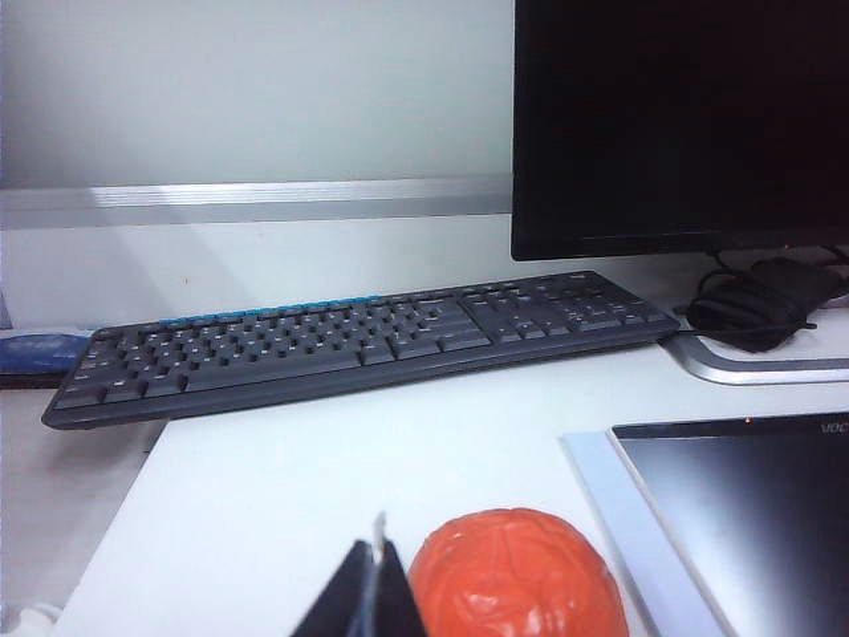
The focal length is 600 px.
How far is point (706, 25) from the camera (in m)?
0.37
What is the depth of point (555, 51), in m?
0.37
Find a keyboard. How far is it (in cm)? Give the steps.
Position in the image: (360, 339)
Opposite edges: (63, 383), (655, 307)
Apparent span = √((655 - 63)² + (383 - 307)²) = 597 px
Real span ≈ 43.0 cm
Distance from the camera = focal length · real span / apparent span = 600 · 43.0 / 597 = 43.2 cm
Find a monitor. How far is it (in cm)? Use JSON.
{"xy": [679, 126], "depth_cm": 39.1}
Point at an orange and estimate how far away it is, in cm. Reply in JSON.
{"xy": [520, 577], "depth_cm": 18.4}
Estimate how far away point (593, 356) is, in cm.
45.9
